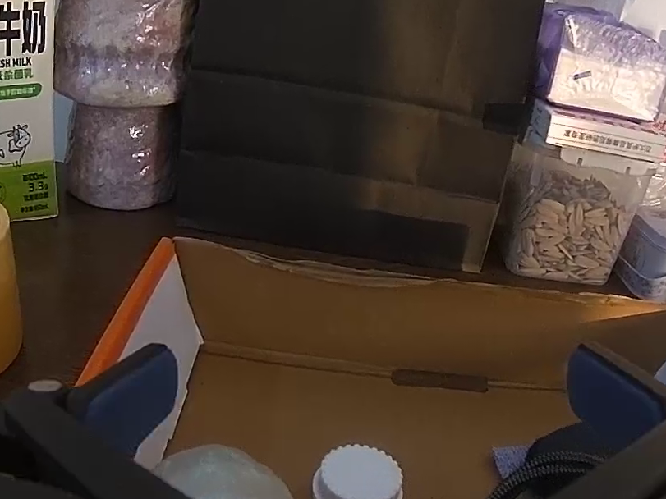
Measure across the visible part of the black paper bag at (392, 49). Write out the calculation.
Physical span ≈ 25.6 cm
Endpoints: (195, 17), (533, 73)
Apparent span = √((533 − 195)² + (73 − 17)²) = 343 px
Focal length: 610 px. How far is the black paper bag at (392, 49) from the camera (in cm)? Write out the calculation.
Depth = focal length × physical span ÷ apparent span = 610 × 25.6 ÷ 343 = 45.5 cm
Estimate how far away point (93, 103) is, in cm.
43.6
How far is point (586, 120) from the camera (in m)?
0.418
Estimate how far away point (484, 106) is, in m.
0.453
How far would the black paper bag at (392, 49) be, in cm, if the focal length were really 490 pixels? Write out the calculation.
Depth = focal length × physical span ÷ apparent span = 490 × 25.6 ÷ 343 = 36.6 cm
